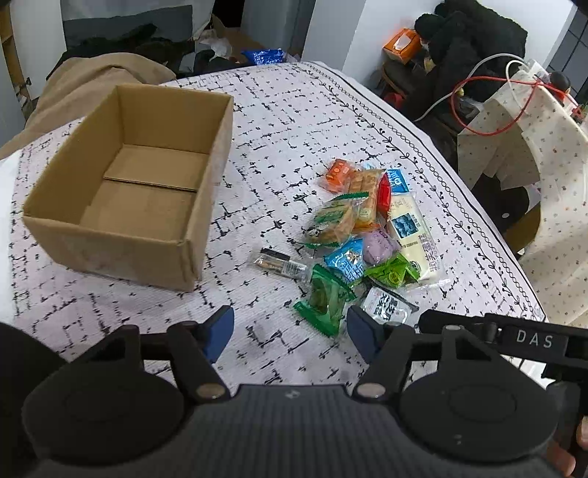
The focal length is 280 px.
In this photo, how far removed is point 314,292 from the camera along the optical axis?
250 millimetres

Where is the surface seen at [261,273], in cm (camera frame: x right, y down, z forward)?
(-2.9, 2.8, 27.1)

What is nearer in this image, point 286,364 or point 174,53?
point 286,364

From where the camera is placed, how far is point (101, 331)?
20.0cm

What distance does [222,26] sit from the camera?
52.65 inches

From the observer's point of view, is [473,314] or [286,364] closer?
[286,364]

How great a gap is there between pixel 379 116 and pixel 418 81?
49.8cm

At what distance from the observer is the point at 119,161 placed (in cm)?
28.8

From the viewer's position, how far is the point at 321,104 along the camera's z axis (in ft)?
1.439

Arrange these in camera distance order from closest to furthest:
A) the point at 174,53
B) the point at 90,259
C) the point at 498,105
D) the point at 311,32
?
the point at 90,259
the point at 498,105
the point at 311,32
the point at 174,53

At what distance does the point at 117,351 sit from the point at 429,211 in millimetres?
398

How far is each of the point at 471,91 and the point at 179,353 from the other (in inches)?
36.05

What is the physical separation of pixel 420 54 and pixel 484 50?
0.852 feet

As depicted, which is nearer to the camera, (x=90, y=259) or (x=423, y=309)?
(x=90, y=259)

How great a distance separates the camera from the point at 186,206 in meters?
0.284

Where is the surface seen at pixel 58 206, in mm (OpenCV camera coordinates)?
(-219, -36, 186)

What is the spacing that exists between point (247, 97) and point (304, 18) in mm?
1072

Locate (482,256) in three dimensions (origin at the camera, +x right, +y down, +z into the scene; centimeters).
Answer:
(29.2, 1.7, 34.3)

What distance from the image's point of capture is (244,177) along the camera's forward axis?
33.1 centimetres

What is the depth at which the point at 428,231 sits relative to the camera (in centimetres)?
29.5

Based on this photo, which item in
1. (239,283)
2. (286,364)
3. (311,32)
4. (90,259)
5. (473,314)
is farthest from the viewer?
(311,32)

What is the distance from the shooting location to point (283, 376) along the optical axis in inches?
8.93

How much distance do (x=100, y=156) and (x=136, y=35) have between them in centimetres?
148.5
